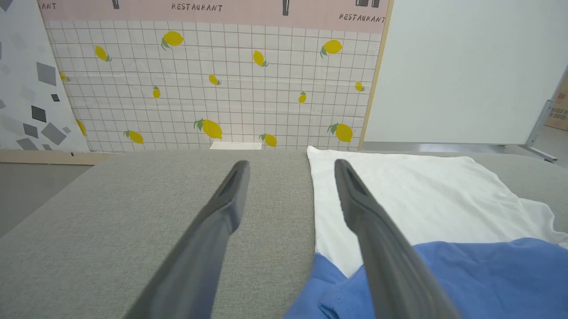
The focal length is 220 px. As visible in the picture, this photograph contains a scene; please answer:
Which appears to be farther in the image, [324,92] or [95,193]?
[324,92]

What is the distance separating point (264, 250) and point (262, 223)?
0.041 metres

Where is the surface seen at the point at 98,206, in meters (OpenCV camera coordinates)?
(-0.271, 0.081, 0.313)

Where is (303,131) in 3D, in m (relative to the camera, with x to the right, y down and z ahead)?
(0.097, -0.096, 0.993)

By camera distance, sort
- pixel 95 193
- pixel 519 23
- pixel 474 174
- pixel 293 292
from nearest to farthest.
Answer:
pixel 293 292 → pixel 95 193 → pixel 474 174 → pixel 519 23

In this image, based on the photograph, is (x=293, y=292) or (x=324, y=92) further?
(x=324, y=92)

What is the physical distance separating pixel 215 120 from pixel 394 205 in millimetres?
812

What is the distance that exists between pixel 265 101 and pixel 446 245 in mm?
796

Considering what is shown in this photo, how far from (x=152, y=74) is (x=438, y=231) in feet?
3.294

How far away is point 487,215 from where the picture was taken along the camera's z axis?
0.958 feet

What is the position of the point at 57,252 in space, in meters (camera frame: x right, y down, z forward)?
(-0.265, 0.119, 0.243)

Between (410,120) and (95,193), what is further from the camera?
(410,120)

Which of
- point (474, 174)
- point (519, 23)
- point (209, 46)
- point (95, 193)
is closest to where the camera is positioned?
point (95, 193)

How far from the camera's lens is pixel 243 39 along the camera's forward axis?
80.6 cm

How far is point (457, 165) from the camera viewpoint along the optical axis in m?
0.435

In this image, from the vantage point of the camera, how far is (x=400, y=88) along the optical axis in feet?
3.571

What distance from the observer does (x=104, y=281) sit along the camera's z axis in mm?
214

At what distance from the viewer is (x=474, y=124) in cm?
120.1

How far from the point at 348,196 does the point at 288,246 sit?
18.4 cm

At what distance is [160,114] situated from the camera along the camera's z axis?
0.933m

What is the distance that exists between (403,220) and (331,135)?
73.9 cm

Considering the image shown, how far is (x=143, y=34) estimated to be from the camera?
78.0 cm

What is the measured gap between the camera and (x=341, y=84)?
0.899 m
